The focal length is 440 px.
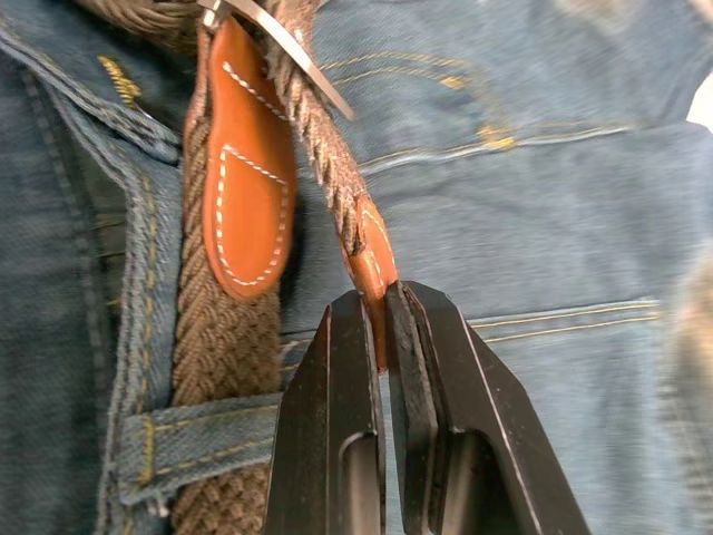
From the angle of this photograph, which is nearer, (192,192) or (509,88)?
(192,192)

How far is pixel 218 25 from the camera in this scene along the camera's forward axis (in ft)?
0.317

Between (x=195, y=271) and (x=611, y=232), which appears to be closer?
(x=195, y=271)

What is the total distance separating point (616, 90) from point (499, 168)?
11.4cm

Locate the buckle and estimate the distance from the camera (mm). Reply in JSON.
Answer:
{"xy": [279, 39], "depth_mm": 96}

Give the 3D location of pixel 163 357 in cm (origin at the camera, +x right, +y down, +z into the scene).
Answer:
(-4.1, 2.0, 9.3)

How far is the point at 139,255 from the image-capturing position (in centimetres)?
9.5

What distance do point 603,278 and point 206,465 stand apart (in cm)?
18.9

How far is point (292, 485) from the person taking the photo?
0.181 ft

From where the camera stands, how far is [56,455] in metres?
0.100

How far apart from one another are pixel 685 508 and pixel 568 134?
179 mm

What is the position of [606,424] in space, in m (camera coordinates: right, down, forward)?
(0.109, 0.069, 0.190)

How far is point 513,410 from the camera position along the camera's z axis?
6.1 centimetres

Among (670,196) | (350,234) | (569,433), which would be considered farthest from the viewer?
(670,196)

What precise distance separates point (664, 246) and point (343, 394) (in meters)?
0.229

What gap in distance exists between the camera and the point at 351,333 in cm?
7.5

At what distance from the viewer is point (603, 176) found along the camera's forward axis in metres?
0.220

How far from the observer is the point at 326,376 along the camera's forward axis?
0.067 metres
